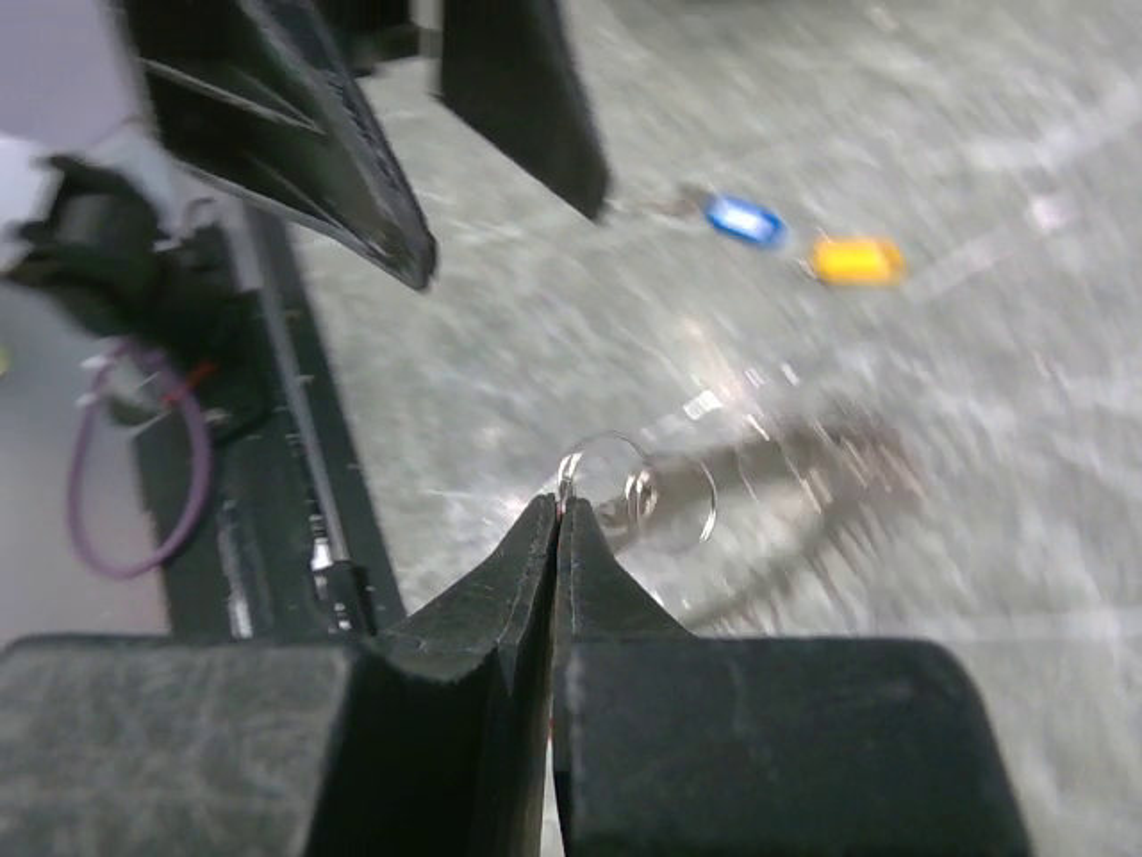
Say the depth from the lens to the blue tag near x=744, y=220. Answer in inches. 16.7 inches
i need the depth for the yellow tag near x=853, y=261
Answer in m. 0.394 meters
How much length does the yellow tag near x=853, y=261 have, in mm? 50 millimeters
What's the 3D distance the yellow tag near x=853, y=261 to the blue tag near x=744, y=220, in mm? 70 millimeters
